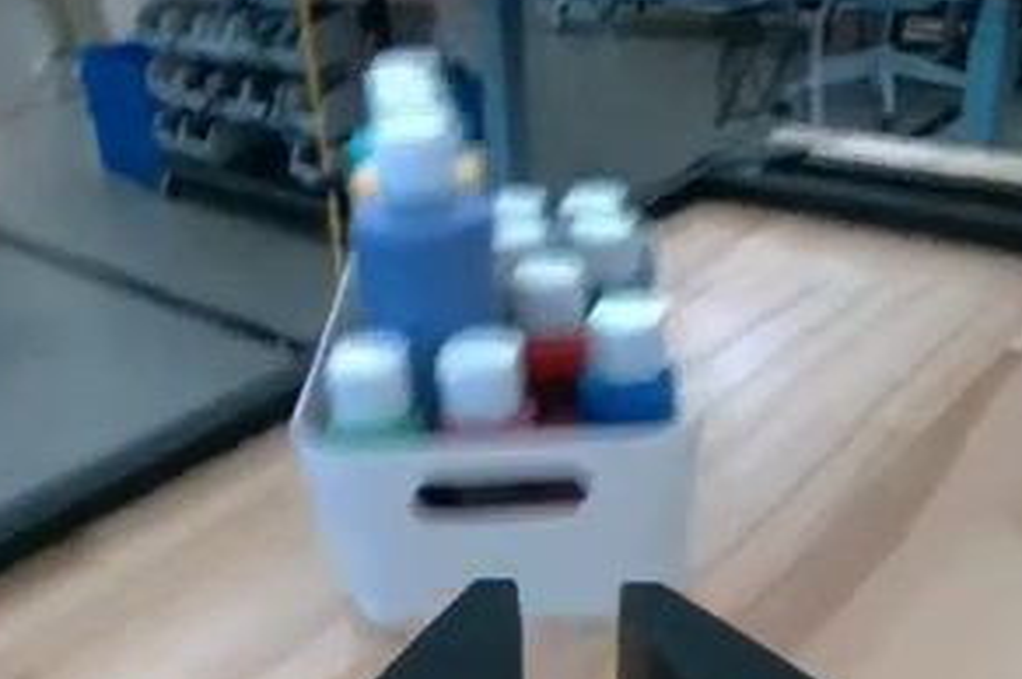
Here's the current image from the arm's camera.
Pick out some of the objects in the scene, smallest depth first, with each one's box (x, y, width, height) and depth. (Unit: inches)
bottle with white cap: [434, 326, 94, 108], 14.4 in
bottle with white cap: [322, 329, 102, 112], 14.5 in
bottle with white cap: [350, 112, 154, 284], 14.7 in
white plastic bin: [290, 273, 406, 357], 14.8 in
bottle with white cap: [578, 290, 101, 134], 15.2 in
bottle with white cap: [511, 252, 77, 172], 16.5 in
bottle with white cap: [567, 203, 87, 91], 17.9 in
bottle with white cap: [494, 210, 56, 74], 18.0 in
bottle with white cap: [560, 178, 70, 50], 19.2 in
blue bin: [77, 42, 87, 147], 146.5 in

